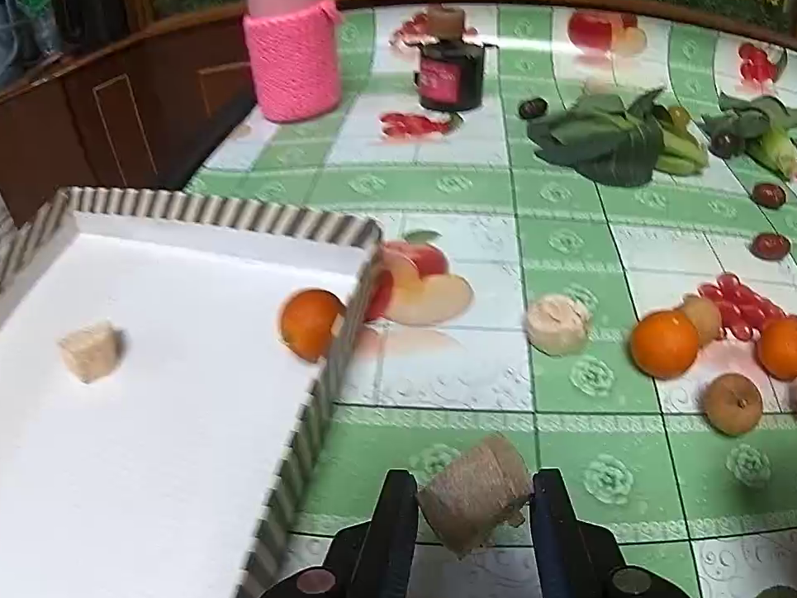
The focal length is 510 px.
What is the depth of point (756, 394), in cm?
19.4
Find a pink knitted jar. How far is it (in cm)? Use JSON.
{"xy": [292, 43], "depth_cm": 33.3}
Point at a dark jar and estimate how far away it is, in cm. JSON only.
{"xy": [452, 72], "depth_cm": 37.4}
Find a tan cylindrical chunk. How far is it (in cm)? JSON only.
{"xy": [474, 493], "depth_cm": 10.9}
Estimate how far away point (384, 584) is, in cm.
8.0
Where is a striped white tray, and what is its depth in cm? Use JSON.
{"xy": [84, 472], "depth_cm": 16.7}
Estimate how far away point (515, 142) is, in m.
0.370
